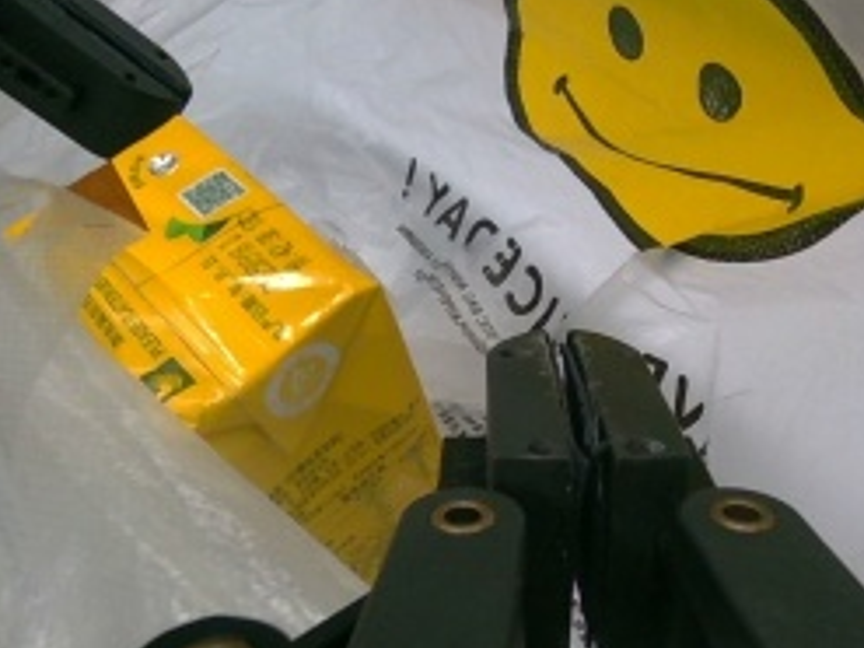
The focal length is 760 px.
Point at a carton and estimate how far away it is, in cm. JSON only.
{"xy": [246, 324], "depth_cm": 11.8}
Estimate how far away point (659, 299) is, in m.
0.239
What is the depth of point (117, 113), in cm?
18.1
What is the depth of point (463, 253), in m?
0.265
